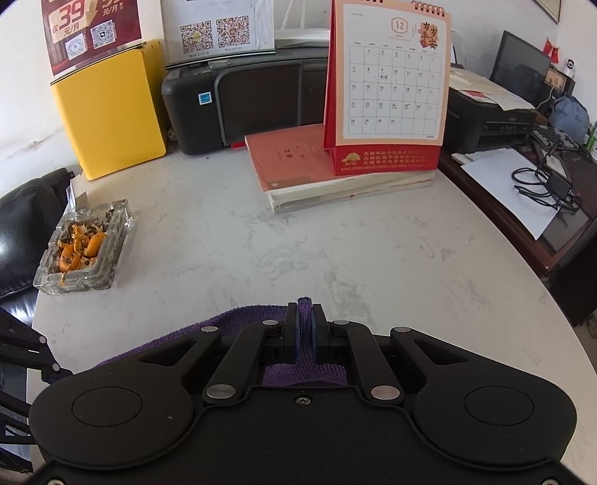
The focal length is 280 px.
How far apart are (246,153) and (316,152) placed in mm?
136

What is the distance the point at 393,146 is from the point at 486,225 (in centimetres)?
18.4

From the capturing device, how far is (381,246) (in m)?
0.33

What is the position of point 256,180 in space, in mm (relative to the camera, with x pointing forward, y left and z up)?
(410, 69, 99)

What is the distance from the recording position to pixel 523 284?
0.28 metres

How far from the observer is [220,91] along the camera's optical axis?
1.212 feet

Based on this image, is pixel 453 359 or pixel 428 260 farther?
pixel 428 260

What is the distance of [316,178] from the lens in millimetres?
362

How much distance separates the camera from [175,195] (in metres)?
0.39

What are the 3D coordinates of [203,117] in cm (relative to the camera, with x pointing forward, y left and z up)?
(40.2, 16.1, 21.1)

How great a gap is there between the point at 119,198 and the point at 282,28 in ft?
1.70

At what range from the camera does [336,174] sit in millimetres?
365

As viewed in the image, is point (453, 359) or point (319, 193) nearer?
point (453, 359)

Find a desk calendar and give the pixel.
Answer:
(388, 86)

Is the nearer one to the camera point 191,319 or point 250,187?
point 191,319

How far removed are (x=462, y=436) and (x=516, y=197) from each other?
1.828 ft

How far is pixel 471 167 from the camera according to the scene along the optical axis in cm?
47.1

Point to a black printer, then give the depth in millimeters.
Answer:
[243,97], 393 millimeters

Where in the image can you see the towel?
[304, 312]

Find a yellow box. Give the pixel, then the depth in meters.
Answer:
(108, 112), 0.365 meters

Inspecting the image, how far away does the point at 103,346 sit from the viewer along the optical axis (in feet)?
0.76
